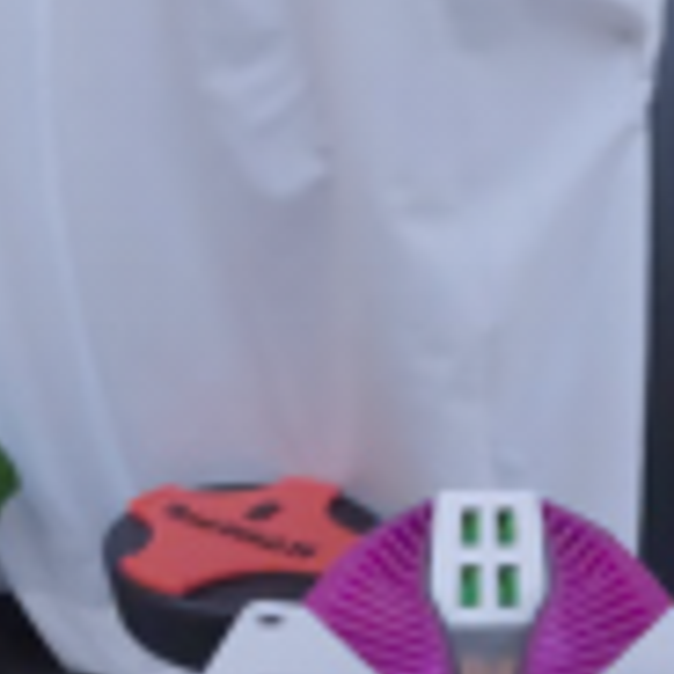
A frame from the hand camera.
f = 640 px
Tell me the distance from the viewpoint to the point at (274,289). 33.2 centimeters
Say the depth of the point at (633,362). 30.5 centimeters
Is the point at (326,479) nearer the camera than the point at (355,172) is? No
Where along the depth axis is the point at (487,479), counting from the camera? 33.7 centimeters
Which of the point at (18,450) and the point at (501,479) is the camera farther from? The point at (18,450)
